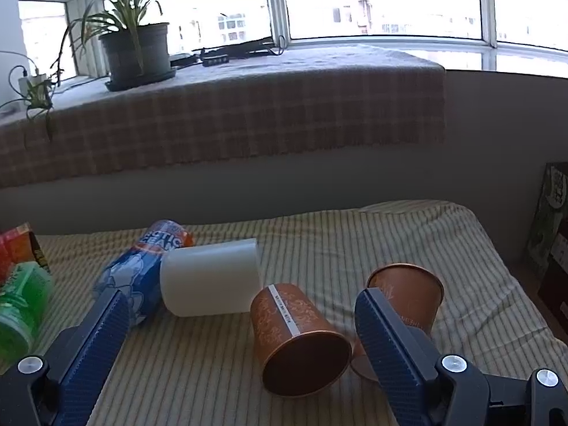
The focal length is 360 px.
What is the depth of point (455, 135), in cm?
52.8
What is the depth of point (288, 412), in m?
0.237
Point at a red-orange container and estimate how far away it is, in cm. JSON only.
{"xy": [301, 354], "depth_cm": 25.6}
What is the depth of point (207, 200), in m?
0.602
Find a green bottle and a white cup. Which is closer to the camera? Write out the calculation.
Green bottle: at (10, 323), depth ≈ 28.3 cm
White cup: at (212, 278), depth ≈ 31.4 cm
Comparison: 28.3 < 31.4
Closer: green bottle
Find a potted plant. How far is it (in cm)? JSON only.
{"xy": [135, 49], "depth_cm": 59.3}
